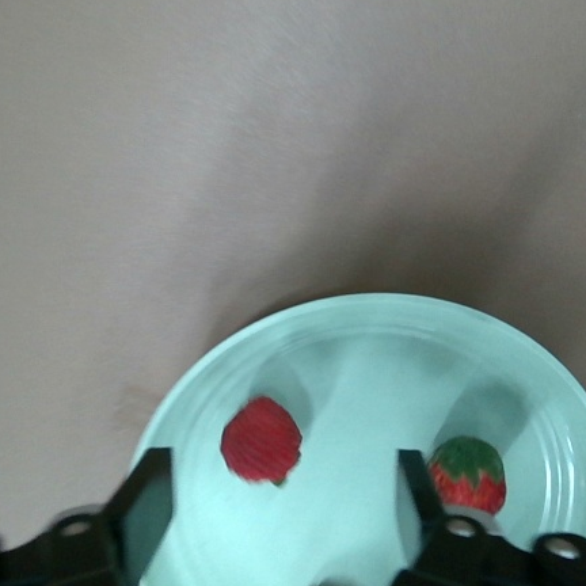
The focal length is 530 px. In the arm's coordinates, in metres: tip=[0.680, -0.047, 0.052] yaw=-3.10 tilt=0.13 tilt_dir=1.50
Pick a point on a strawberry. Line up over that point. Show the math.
Strawberry: pixel (261, 442)
Going straight down, the gripper lands at: (294, 394)
Error right in the image ≈ -0.011 m
Error up in the image ≈ -0.009 m
Image right, in the arm's axes = (cos(yaw), sin(yaw)) = (cos(-3.10), sin(-3.10)) = (-0.999, -0.042)
Image up, in the arm's axes = (-sin(yaw), cos(yaw)) = (0.042, -0.999)
Move = error right * image right + error up * image up = -0.011 * (-0.999, -0.042) + (-0.009) * (0.042, -0.999) = (0.011, 0.009) m
Goal = tip + move = (0.680, -0.047) + (0.011, 0.009) = (0.691, -0.038) m
Length of the move = sqrt(0.011^2 + 0.009^2) = 0.014 m
Lined up already (within 0.02 m)? 0.014 < 0.02, so yes
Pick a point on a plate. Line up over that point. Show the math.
Plate: pixel (377, 375)
Going straight down, the gripper lands at: (294, 394)
Error right in the image ≈ 0.034 m
Error up in the image ≈ 0.008 m
Image right, in the arm's axes = (cos(yaw), sin(yaw)) = (cos(-3.10), sin(-3.10)) = (-0.999, -0.042)
Image up, in the arm's axes = (-sin(yaw), cos(yaw)) = (0.042, -0.999)
Move = error right * image right + error up * image up = 0.034 * (-0.999, -0.042) + 0.008 * (0.042, -0.999) = (-0.034, -0.009) m
Goal = tip + move = (0.680, -0.047) + (-0.034, -0.009) = (0.646, -0.056) m
Length of the move = sqrt((-0.034)^2 + (-0.009)^2) = 0.035 m
Lined up already (within 0.02 m)? 0.035 >= 0.02, so no
